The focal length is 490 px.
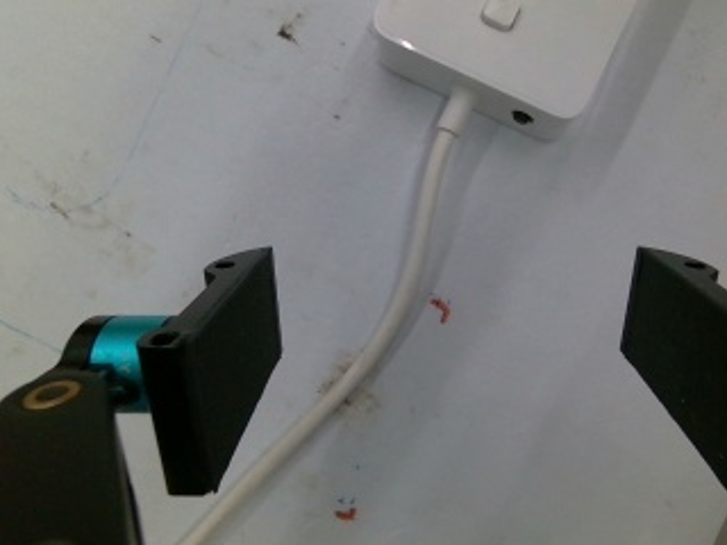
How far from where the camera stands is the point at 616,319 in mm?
198

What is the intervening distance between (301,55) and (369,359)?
5.30 inches

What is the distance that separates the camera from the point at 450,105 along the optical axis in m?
0.192

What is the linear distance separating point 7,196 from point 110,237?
0.169 feet

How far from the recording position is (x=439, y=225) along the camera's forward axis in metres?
0.209

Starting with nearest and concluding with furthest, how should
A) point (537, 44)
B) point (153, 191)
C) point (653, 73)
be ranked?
point (537, 44), point (653, 73), point (153, 191)

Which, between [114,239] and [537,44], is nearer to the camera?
[537,44]

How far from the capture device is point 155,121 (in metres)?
0.226

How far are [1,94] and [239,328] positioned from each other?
221 mm

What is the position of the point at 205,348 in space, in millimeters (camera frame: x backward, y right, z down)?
(-78, -24, 12)

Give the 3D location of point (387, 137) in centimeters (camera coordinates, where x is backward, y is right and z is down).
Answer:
(-21.2, 1.1, -5.8)

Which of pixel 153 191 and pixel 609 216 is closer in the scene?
pixel 609 216

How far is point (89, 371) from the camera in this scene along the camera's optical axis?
7.5 cm

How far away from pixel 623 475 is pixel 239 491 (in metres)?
0.164

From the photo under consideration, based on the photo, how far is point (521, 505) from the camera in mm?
203

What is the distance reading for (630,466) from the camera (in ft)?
0.646

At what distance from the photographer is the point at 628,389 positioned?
0.197 m

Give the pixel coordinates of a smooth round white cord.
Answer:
(410, 282)
